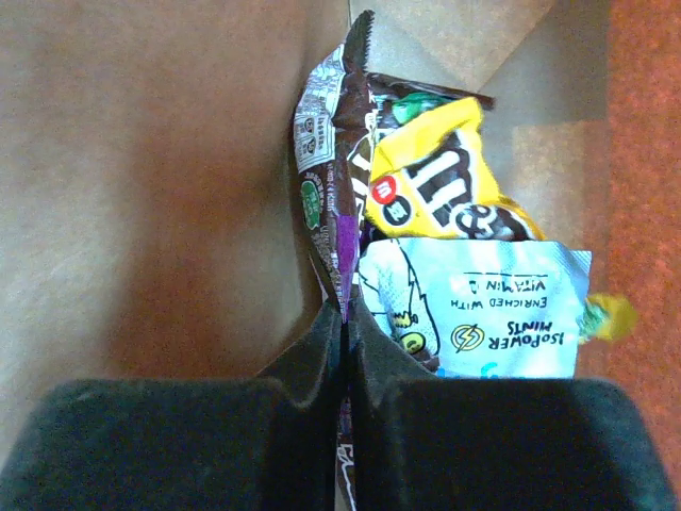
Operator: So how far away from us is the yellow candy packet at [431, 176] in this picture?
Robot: approx. 0.165 m
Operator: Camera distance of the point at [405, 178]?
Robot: approx. 0.163 m
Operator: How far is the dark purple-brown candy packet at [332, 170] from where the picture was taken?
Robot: approx. 0.130 m
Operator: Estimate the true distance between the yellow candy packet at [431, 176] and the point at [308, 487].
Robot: approx. 0.130 m
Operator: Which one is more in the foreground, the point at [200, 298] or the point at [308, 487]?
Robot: the point at [308, 487]
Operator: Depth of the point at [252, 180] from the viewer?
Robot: approx. 0.162 m
